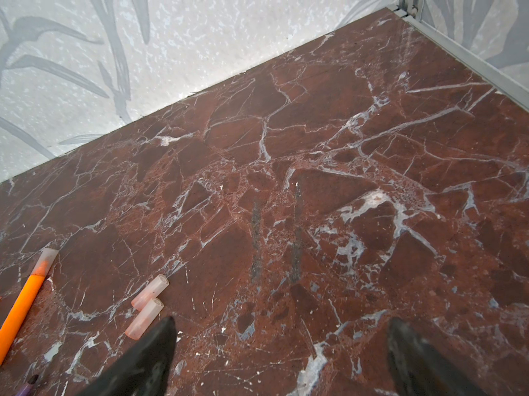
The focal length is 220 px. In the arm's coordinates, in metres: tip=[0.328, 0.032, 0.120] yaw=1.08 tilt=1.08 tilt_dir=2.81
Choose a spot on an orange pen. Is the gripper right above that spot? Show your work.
Orange pen: at (27, 292)
Going straight down, the gripper lands at: (316, 342)
Offset right in the picture ≈ -0.366 m
Offset up in the picture ≈ 0.061 m
Picture right, in the arm's axes = (cos(yaw), sin(yaw)) = (cos(1.08), sin(1.08)) = (0.471, 0.882)
Picture up, in the arm's axes = (-sin(yaw), cos(yaw)) = (-0.882, 0.471)
Move = offset right × picture right + offset up × picture up = -0.366 × (0.471, 0.882) + 0.061 × (-0.882, 0.471) = (-0.226, -0.294) m
New position = tip + move = (0.328, 0.032) + (-0.226, -0.294) = (0.102, -0.262) m
Distance to move = √((-0.226)² + (-0.294)²) = 0.371 m
Lined up (within 0.02 m)? 0.371 ≥ 0.02, so no
